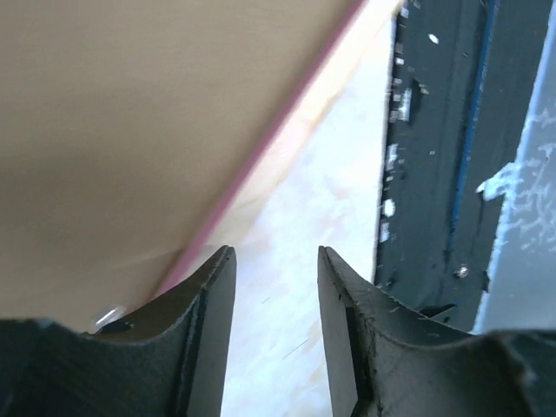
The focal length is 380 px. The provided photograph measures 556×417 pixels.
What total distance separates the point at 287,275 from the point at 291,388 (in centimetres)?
9.1

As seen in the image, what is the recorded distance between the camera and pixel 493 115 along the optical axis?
0.777 ft

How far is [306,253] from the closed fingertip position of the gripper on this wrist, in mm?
64

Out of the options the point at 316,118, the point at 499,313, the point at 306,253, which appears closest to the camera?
the point at 316,118

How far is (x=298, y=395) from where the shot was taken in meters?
0.26

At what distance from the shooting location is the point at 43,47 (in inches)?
4.59

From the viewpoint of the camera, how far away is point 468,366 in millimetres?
40

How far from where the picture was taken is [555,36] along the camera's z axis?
23.7cm

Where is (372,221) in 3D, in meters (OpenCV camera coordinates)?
(0.057, 0.008, 0.228)

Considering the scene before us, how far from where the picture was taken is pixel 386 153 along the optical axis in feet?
0.70

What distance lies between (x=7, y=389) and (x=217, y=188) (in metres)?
0.14

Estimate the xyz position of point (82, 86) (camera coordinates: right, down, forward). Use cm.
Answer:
(-6.6, -4.1, 12.5)

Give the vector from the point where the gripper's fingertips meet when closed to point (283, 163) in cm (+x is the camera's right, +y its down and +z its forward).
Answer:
(0.3, -4.1, 3.2)

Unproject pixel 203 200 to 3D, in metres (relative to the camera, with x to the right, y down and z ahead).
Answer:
(-0.032, -0.004, 0.161)

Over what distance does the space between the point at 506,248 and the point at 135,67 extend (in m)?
0.31

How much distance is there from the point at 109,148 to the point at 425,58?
16.5 centimetres

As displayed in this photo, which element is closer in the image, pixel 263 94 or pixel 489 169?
pixel 263 94

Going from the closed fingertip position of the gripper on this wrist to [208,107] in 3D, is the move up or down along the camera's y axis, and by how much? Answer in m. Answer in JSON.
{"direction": "up", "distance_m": 0.059}

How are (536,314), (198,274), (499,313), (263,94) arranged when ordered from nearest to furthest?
(198,274), (263,94), (499,313), (536,314)

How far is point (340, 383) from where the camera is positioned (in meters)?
0.10

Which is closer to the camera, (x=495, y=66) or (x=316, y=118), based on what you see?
(x=316, y=118)

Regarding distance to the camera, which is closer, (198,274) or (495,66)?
(198,274)

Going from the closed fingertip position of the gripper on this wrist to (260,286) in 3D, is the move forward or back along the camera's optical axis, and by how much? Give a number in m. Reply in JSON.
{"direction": "forward", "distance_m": 0.054}

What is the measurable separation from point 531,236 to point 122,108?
0.34 meters

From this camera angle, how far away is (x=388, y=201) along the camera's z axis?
8.97 inches

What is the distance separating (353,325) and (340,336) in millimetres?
15

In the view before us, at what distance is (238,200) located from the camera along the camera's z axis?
0.17m
